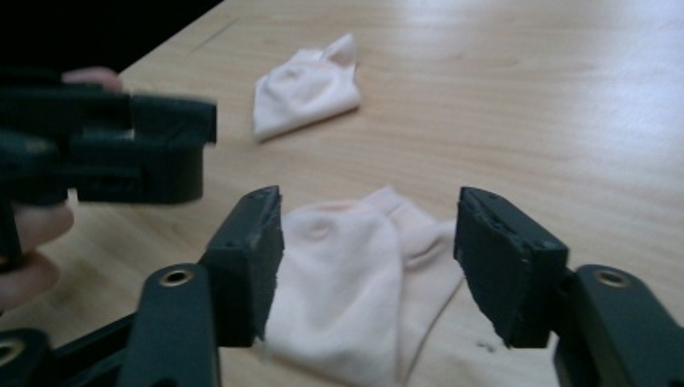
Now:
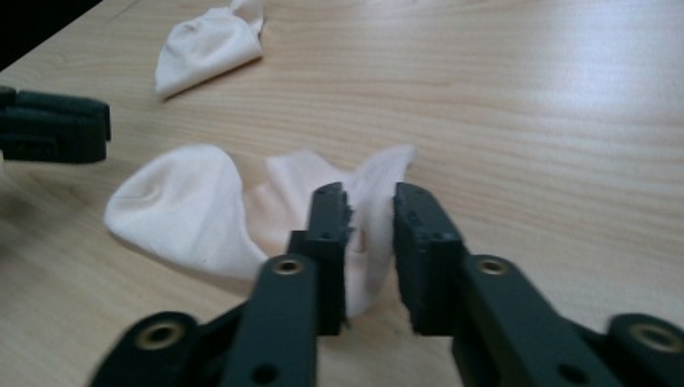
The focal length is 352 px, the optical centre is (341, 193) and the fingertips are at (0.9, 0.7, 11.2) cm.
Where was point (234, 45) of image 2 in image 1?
[334, 94]
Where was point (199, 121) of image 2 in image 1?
[299, 169]
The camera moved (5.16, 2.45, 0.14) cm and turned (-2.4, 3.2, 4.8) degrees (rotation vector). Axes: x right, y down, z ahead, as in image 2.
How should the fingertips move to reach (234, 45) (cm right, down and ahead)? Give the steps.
In image 1: (334, 94)
Lens distortion: small
Without the rotation = (334, 94) rotated by (2.4, -3.2, -4.8) degrees = (305, 79)
Parallax in x = 305 - 234 = 71 px
Pixels from centre = 305 - 341 = -36 px
Depth = (focal length * move right - pixels from centre * move ahead) / parallax = (352 * 5.16 - (-36) * 0.14) / 71 = (1816.32 - (-5.04)) / 71 = 1821.36 / 71 = 25.7 cm
Right of the camera = (x - centre x) * depth / focal length = (234 - 341) * 25.7 / 352 = -7.8 cm
Down from the camera = (y - centre y) * depth / focal length = (45 - 193) * 25.7 / 352 = -10.8 cm
Offset = (right, down, depth) - fingertips = (-7.8, -10.8, 25.7) - (0.9, 0.7, 11.2) = (-8.7, -11.5, 14.5) cm
Would closing now pinch that exact spot? no
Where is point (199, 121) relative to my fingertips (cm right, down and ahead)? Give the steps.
In image 1: (299, 169)
Lens distortion: small
Without the rotation = (299, 169) rotated by (2.4, -3.2, -4.8) degrees = (276, 158)
Parallax in x = 276 - 199 = 77 px
Pixels from centre = 276 - 341 = -65 px
Depth = (focal length * move right - pixels from centre * move ahead) / parallax = (352 * 5.16 - (-65) * 0.14) / 77 = (1816.32 - (-9.1)) / 77 = 1825.42 / 77 = 23.7 cm
Right of the camera = (x - centre x) * depth / focal length = (199 - 341) * 23.7 / 352 = -9.6 cm
Down from the camera = (y - centre y) * depth / focal length = (121 - 193) * 23.7 / 352 = -4.8 cm
Offset = (right, down, depth) - fingertips = (-9.6, -4.8, 23.7) - (0.9, 0.7, 11.2) = (-10.5, -5.5, 12.5) cm
Would closing now pinch that exact spot? no
